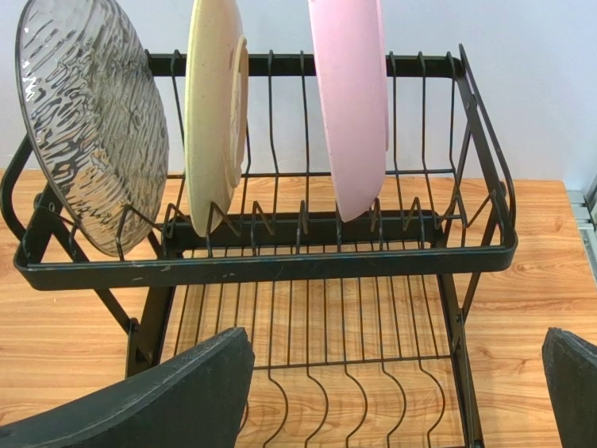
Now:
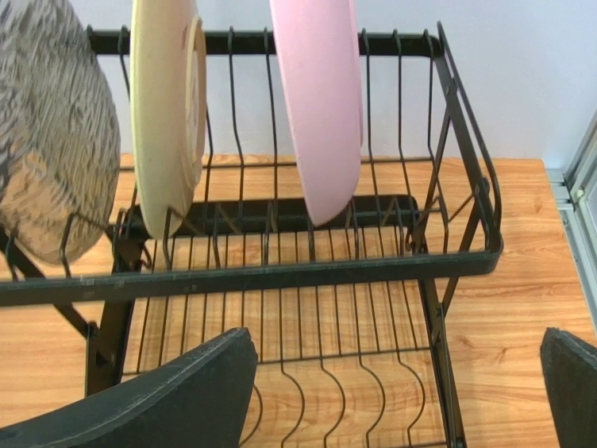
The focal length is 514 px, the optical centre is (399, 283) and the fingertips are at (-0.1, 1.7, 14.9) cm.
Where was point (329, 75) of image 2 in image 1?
[360, 79]
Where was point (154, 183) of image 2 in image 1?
[200, 180]
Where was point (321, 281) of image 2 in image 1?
[347, 272]
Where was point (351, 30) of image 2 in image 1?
[379, 46]
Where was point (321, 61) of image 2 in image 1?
[354, 65]
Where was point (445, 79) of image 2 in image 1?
[466, 96]
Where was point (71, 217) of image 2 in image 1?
[125, 209]
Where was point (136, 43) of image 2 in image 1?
[192, 54]
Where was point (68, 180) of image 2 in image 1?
[125, 177]
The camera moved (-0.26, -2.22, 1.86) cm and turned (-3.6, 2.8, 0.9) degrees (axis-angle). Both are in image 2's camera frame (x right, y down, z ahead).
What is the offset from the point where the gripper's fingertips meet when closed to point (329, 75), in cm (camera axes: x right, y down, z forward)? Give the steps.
Match in image 1: (360, 79)
Lens distortion: small
With the camera's turn undone = (360, 79) rotated by (3.6, -2.8, -0.9) degrees = (330, 40)
Disparity in y = 40 − 75 = -35 px
Pixels from centre = 40 − 283 = -243 px
Depth = (focal length × move down − pixels from centre × move ahead) ÷ disparity = (514 × (-2.22) − (-243) × 1.86) ÷ (-35) = (-1141.08 − (-451.98)) ÷ (-35) = -689.1 ÷ (-35) = 19.7 cm
Right of the camera = (x − centre x) × depth ÷ focal length = (329 − 399) × 19.7 ÷ 514 = -2.7 cm
Down from the camera = (y − centre y) × depth ÷ focal length = (75 − 283) × 19.7 ÷ 514 = -8.0 cm
Offset = (right, down, depth) − fingertips = (-2.7, -8.0, 19.7) − (-0.1, 1.7, 14.9) = (-2.6, -9.7, 4.8) cm
Between the fingers? no
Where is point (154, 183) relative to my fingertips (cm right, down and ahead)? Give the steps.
Match in image 1: (200, 180)
Lens distortion: small
With the camera's turn undone = (200, 180) rotated by (3.6, -2.8, -0.9) degrees = (165, 147)
Disparity in y = 147 − 183 = -36 px
Pixels from centre = 147 − 283 = -136 px
Depth = (focal length × move down − pixels from centre × move ahead) ÷ disparity = (514 × (-2.22) − (-136) × 1.86) ÷ (-36) = (-1141.08 − (-252.96)) ÷ (-36) = -888.12 ÷ (-36) = 24.7 cm
Right of the camera = (x − centre x) × depth ÷ focal length = (154 − 399) × 24.7 ÷ 514 = -11.8 cm
Down from the camera = (y − centre y) × depth ÷ focal length = (183 − 283) × 24.7 ÷ 514 = -4.8 cm
Offset = (right, down, depth) − fingertips = (-11.8, -4.8, 24.7) − (-0.1, 1.7, 14.9) = (-11.7, -6.5, 9.8) cm
Between the fingers? no
